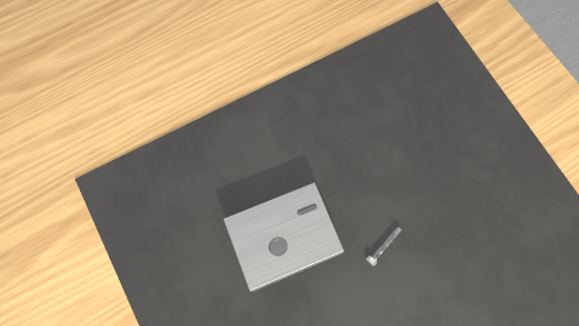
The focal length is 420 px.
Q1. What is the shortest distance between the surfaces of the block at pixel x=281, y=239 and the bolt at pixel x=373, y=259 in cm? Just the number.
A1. 2.0

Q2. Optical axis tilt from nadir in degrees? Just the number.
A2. 18

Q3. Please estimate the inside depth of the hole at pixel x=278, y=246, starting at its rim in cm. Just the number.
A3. 1.0

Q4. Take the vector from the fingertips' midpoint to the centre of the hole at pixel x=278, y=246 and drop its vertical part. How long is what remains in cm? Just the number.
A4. 6.9

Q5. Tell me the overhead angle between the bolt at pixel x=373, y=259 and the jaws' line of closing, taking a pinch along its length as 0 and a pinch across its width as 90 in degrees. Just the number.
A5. 48

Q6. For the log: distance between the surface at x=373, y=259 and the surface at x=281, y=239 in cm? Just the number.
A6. 7.8

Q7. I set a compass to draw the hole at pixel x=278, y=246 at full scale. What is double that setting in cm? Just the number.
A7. 1.5

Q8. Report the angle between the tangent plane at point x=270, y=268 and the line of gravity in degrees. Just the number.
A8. 90

